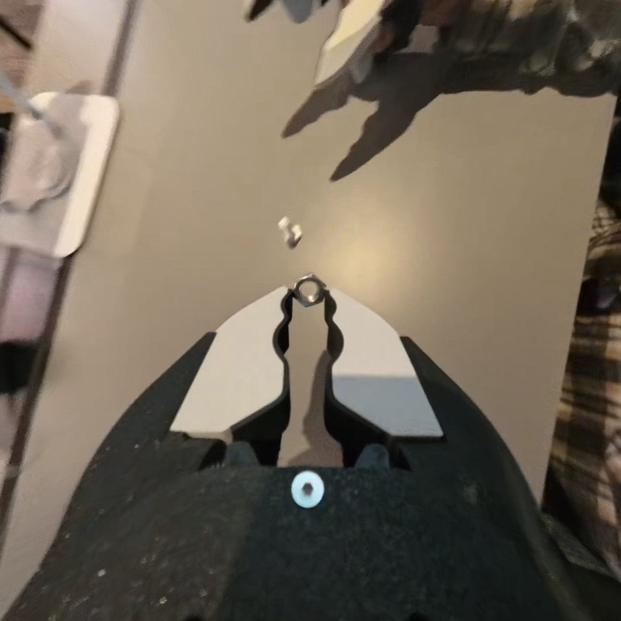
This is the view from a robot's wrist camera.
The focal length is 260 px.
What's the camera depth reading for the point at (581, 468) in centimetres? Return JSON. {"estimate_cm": 23.9}
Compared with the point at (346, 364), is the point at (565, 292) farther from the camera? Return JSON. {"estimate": true}
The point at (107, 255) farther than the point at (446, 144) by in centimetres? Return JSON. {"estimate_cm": 7.7}
